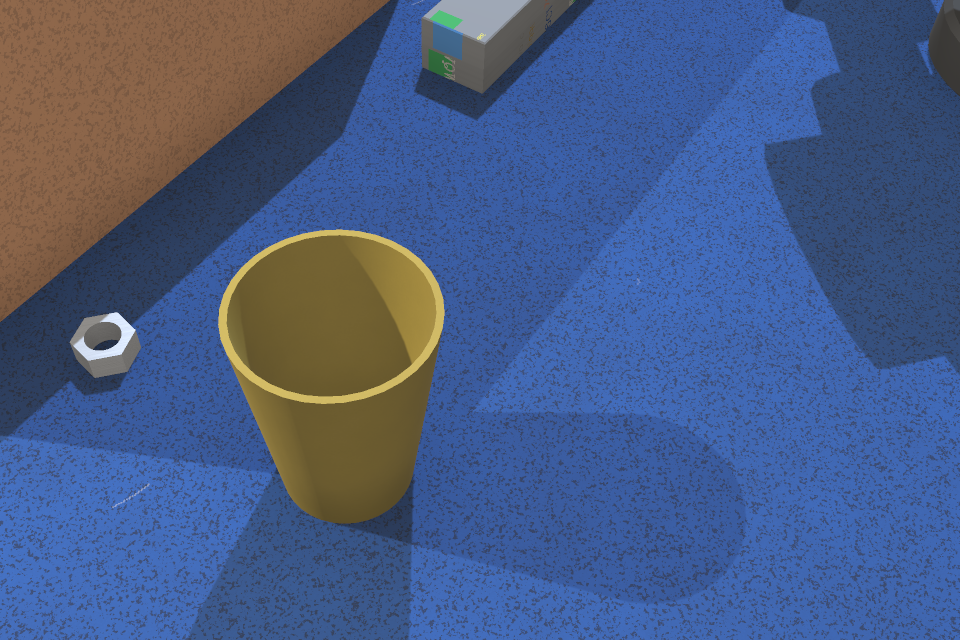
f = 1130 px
(1) To grasp the nut, what opening width is needed in millimetres? Tell me briefly.
Solution: 29 mm, roughly.
(2) Work out how far the nut is from the camera's viewpoint. In millimetres, please. Answer in a sentence.
Solution: That's 530 mm.
